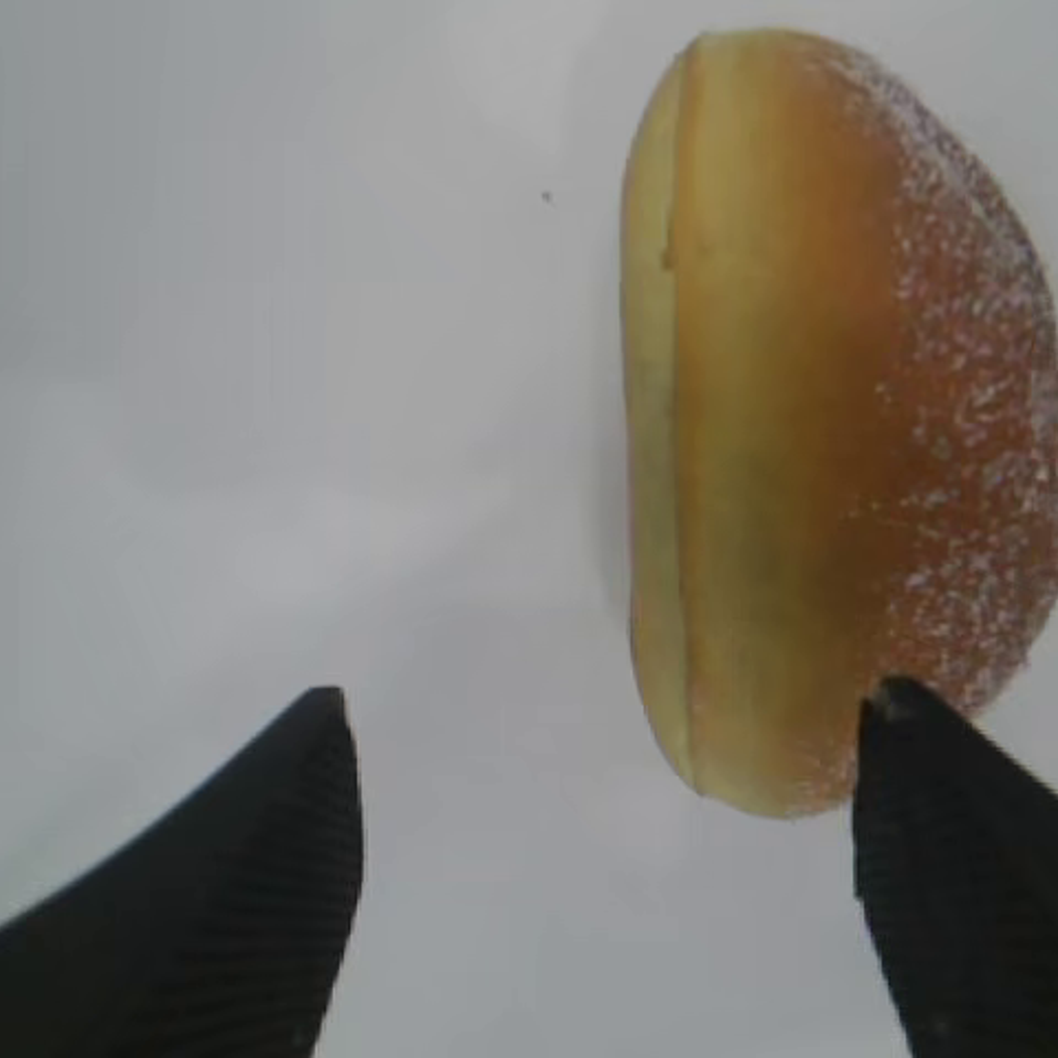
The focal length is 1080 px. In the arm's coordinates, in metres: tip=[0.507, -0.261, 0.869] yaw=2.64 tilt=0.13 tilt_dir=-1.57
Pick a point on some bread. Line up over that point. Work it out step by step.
Bread: pixel (840, 422)
Spot straight below the gripper: (613, 576)
Offset right in the image ~ 0.028 m
Offset up in the image ~ 0.030 m
Image right, in the arm's axes = (cos(yaw), sin(yaw)) = (cos(2.64), sin(2.64)) = (-0.877, 0.481)
Image up, in the arm's axes = (-sin(yaw), cos(yaw)) = (-0.481, -0.877)
Move = offset right * image right + offset up * image up = 0.028 * (-0.877, 0.481) + 0.030 * (-0.481, -0.877) = (-0.039, -0.013) m
Target = tip + move = (0.507, -0.261) + (-0.039, -0.013) = (0.468, -0.274) m
Length of the move = sqrt((-0.039)**2 + (-0.013)**2) = 0.041 m
Already lined up (within 0.02 m)? 0.041 >= 0.02, so no
